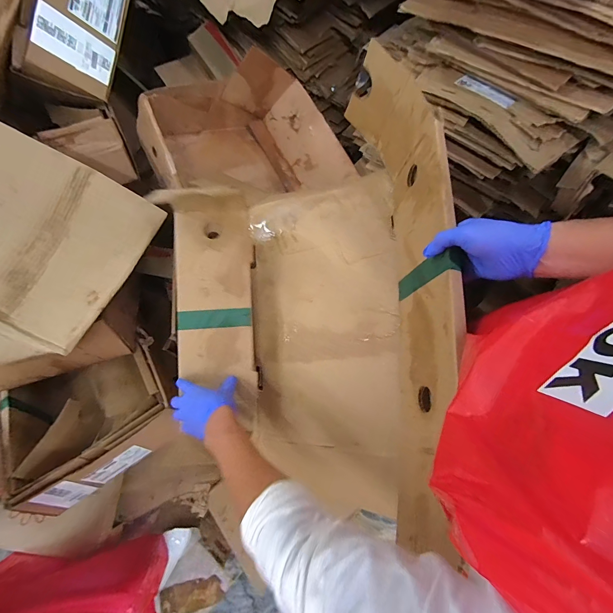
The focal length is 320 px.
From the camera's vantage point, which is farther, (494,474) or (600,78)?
(600,78)

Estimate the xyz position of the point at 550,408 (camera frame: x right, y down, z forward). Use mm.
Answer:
(163, 68, 212)

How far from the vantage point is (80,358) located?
82.3 centimetres

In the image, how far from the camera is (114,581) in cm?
89.9

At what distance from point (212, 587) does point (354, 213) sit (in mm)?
1424

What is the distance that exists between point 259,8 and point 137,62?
0.57 metres

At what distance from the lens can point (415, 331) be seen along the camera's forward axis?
1.653 feet

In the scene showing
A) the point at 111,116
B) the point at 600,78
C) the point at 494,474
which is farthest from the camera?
the point at 111,116

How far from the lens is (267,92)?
92.0cm

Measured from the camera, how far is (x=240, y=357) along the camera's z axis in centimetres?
66.9

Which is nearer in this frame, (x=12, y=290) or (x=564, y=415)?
(x=564, y=415)

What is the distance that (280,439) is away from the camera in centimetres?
67.7

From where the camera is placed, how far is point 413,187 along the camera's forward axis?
0.57m

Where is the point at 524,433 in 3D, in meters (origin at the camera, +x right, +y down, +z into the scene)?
(0.144, 0.084, 0.209)

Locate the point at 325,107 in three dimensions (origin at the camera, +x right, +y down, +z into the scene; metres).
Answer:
(0.071, -0.748, 1.193)

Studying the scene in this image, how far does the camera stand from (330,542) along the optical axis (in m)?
0.31

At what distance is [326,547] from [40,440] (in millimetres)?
856

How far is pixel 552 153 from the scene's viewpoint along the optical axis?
24.58 inches

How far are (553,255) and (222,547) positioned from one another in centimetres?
136.0

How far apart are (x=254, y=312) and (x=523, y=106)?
712 mm

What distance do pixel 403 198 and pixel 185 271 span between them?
472 mm

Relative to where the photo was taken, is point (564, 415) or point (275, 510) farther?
point (275, 510)

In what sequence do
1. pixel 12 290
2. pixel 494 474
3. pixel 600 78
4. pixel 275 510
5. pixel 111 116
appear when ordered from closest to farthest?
pixel 494 474
pixel 275 510
pixel 600 78
pixel 12 290
pixel 111 116
